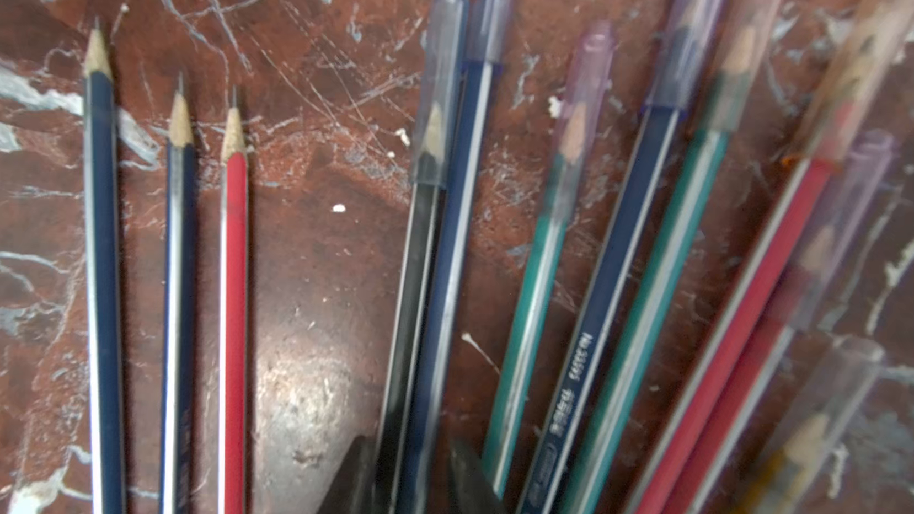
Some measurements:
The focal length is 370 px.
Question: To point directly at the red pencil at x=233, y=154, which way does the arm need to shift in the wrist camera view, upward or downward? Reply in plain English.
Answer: In the camera picture, the vertical way to aim at the red pencil at x=233, y=154 is up.

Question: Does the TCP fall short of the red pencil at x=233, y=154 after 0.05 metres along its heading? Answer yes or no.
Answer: No

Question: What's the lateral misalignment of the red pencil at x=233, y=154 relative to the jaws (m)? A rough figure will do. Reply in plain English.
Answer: For the fingers to line up with the red pencil at x=233, y=154, the hand should shift 0.05 metres left.

